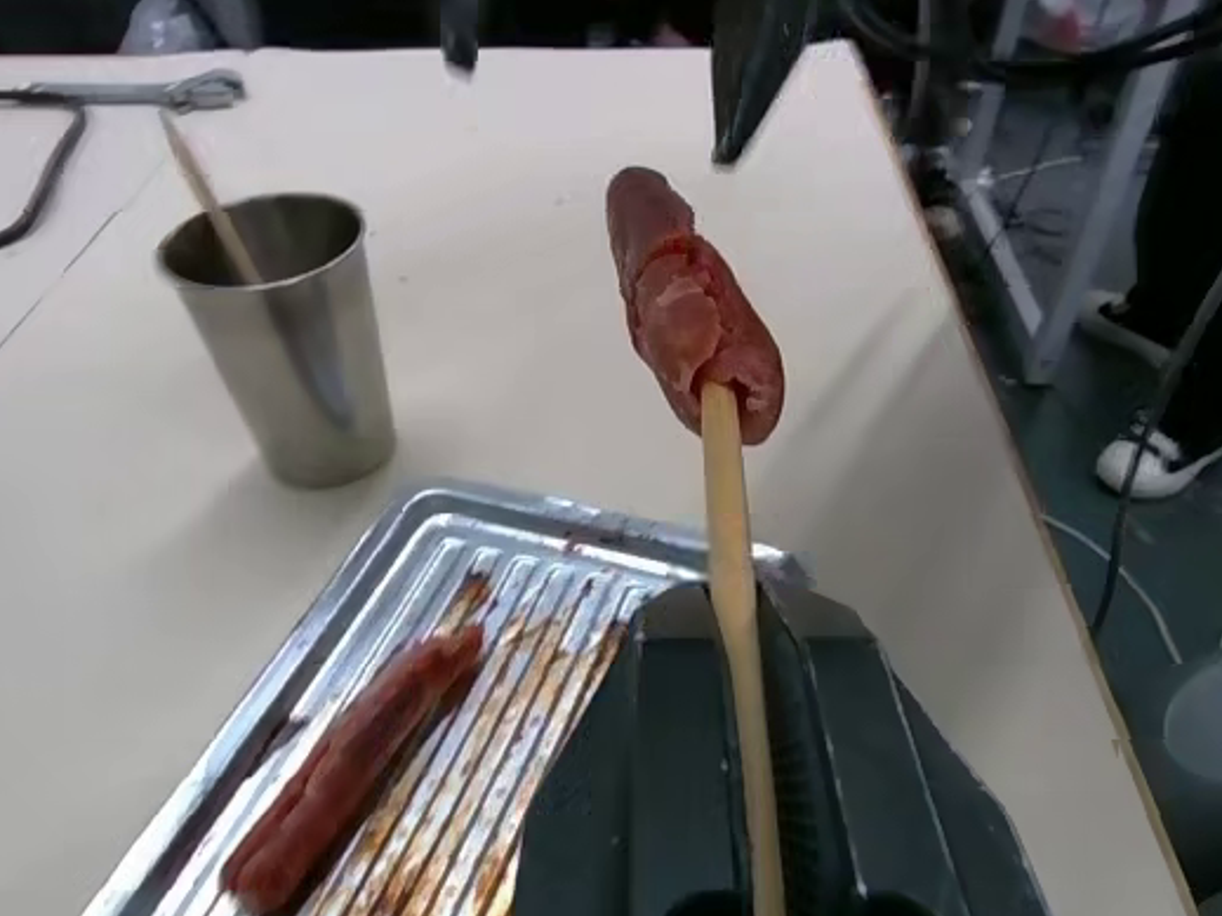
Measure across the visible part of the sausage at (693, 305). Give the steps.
True span: about 1.8 cm
Endpoints: (631, 343), (734, 280)
Span in pixels = sqrt((734 - 631)^2 + (343 - 280)^2) = 121 px
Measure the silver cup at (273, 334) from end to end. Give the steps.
True span: about 9.7 cm
Endpoints: (254, 200), (296, 486)
Span in pixels = sqrt((296 - 254)^2 + (486 - 200)^2) = 289 px
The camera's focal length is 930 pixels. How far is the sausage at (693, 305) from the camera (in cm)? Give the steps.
Distance = focal length * true span / span in pixels = 930 * 1.8 / 121 = 13.8 cm
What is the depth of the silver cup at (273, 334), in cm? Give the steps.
Distance = focal length * true span / span in pixels = 930 * 9.7 / 289 = 31.2 cm
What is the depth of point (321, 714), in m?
0.257
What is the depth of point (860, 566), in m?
0.304
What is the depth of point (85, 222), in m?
0.476
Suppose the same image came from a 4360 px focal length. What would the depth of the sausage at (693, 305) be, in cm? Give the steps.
Distance = focal length * true span / span in pixels = 4360 * 1.8 / 121 = 64.9 cm
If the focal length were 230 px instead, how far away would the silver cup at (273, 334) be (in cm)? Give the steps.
Distance = focal length * true span / span in pixels = 230 * 9.7 / 289 = 7.7 cm
